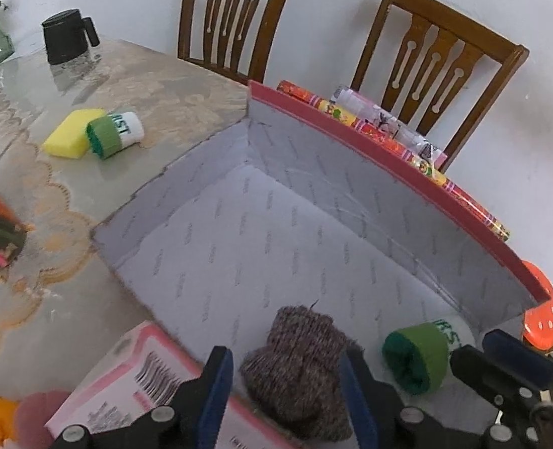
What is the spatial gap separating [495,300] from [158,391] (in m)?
0.237

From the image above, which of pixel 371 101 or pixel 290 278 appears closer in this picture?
pixel 290 278

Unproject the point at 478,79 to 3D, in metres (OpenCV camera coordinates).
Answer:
(0.531, -0.422, 0.638)

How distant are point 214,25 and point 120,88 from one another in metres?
0.658

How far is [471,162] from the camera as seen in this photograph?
0.855 metres

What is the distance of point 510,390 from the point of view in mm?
92

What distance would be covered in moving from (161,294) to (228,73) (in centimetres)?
92.6

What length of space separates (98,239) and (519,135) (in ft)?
3.374

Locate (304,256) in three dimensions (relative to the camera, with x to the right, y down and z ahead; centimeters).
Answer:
(2.2, 2.5, 24.1)

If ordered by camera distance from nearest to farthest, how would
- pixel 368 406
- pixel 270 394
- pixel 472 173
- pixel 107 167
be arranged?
pixel 368 406
pixel 270 394
pixel 107 167
pixel 472 173

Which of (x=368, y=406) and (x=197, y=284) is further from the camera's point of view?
(x=197, y=284)

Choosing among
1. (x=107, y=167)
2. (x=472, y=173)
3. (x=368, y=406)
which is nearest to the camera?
(x=368, y=406)

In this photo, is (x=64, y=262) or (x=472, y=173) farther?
(x=472, y=173)

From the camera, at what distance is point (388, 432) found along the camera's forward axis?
0.205 feet

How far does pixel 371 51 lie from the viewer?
736mm

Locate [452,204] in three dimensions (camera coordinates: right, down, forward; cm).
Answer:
(11.3, -1.7, 17.8)

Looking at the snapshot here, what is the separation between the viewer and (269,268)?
231mm

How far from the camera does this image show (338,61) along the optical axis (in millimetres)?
972

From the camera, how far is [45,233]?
0.230 metres

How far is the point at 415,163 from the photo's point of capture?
2.502 ft

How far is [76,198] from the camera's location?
0.257 metres

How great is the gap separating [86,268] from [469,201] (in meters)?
0.874

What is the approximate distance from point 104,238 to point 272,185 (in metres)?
0.153
